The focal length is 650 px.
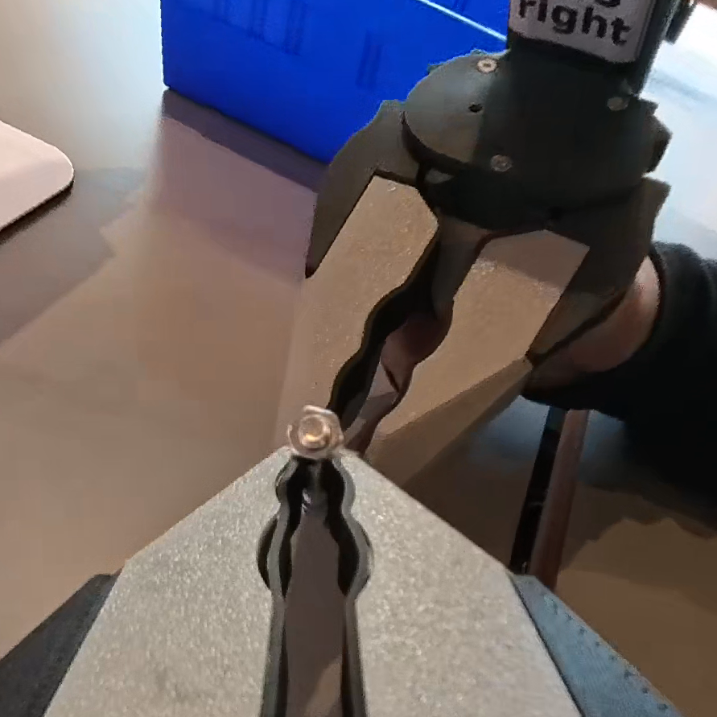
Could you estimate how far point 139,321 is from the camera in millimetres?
297

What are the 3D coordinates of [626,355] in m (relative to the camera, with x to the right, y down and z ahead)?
(0.109, 0.004, 0.282)

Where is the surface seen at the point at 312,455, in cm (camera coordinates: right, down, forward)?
(-0.9, 2.0, 12.5)

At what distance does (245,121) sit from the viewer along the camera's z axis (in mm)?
462

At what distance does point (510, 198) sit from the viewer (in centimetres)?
20.2

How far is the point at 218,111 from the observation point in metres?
0.469

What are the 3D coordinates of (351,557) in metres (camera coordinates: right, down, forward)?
(-0.001, 0.032, 0.099)

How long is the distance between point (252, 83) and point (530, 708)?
43.4 centimetres

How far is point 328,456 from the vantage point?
12.4cm

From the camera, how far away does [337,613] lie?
213mm

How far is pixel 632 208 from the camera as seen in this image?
0.197 metres

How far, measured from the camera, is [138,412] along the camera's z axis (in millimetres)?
256

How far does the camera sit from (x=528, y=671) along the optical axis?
7.4 centimetres
